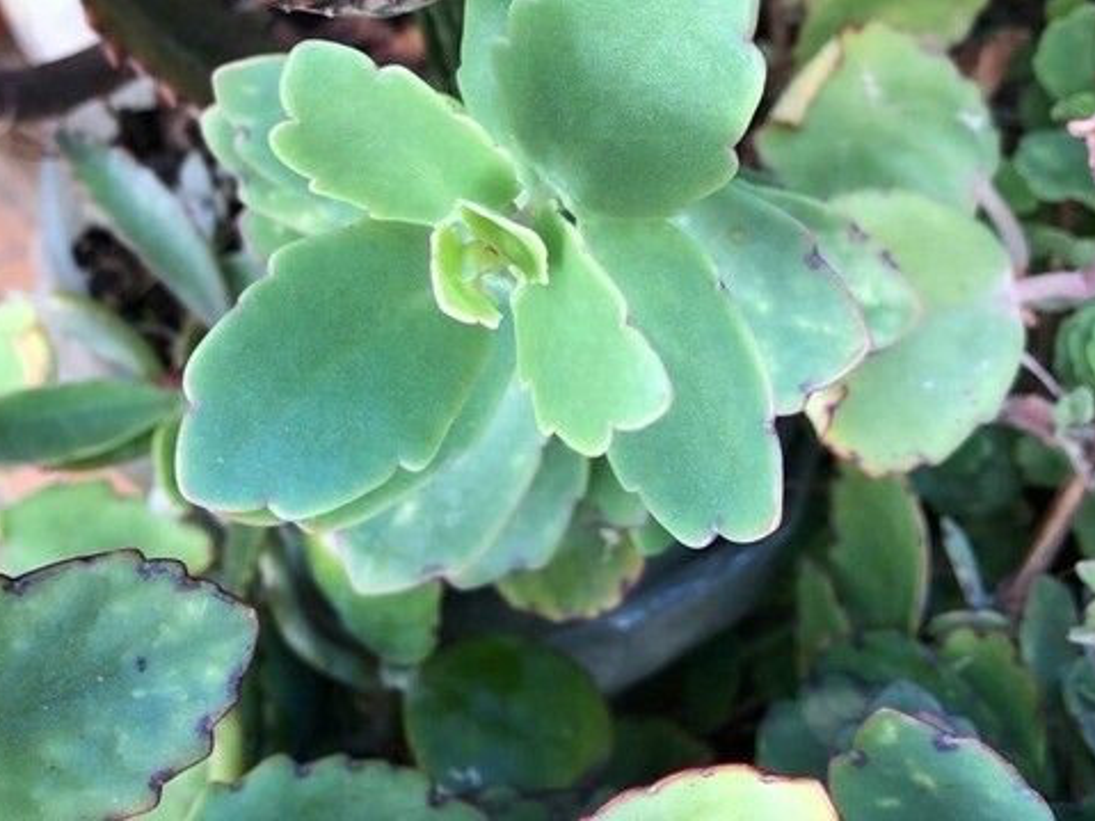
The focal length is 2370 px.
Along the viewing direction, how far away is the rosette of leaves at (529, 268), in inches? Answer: approx. 13.8in
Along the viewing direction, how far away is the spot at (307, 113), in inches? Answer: approx. 13.9in
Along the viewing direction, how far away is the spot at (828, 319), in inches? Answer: approx. 14.8in
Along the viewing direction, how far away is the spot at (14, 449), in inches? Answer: approx. 17.7in
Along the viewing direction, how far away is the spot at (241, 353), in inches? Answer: approx. 14.0in
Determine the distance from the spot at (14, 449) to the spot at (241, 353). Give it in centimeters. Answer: approx. 11.1cm
